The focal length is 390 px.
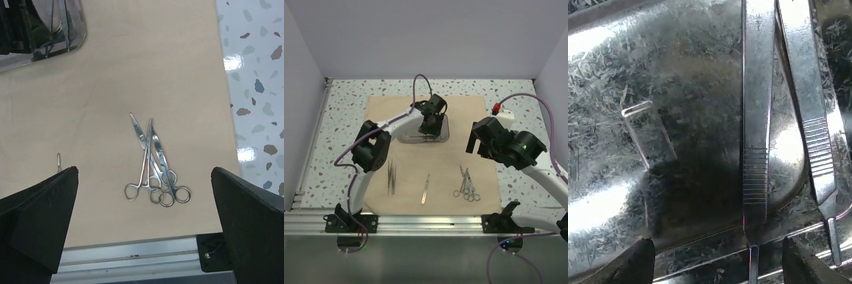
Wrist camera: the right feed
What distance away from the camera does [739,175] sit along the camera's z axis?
153 mm

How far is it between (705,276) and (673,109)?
0.244 feet

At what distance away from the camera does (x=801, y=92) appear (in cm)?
14.4

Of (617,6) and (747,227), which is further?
(747,227)

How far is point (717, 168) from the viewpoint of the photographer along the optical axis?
0.500 feet

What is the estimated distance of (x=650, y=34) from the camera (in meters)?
0.138

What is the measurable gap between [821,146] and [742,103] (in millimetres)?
35

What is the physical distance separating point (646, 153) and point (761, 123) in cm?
4.5

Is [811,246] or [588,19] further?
[811,246]

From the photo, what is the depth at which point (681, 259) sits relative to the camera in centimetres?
16.4

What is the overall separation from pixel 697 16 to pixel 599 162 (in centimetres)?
6.4

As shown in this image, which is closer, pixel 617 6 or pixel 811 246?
pixel 617 6

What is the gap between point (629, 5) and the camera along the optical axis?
0.446 ft

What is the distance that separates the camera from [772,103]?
0.145 m

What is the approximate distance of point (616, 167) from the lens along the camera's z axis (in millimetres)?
152

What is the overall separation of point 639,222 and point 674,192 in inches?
0.77

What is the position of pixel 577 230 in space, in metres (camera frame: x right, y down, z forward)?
(-0.054, 0.036, 0.159)

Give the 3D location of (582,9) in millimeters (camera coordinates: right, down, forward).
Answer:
(-42, -43, 136)

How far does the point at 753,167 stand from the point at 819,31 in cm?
5.5

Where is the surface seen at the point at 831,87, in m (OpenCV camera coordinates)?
(0.045, -0.020, 0.144)

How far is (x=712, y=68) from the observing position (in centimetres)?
14.2
